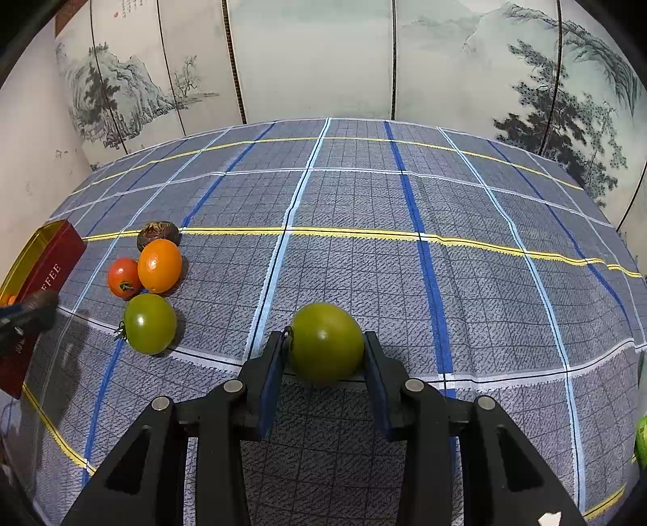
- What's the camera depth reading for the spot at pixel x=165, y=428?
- roughly 52 mm
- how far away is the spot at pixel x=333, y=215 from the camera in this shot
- roughly 199 mm
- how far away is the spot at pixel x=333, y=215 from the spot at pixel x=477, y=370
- roughly 154 mm
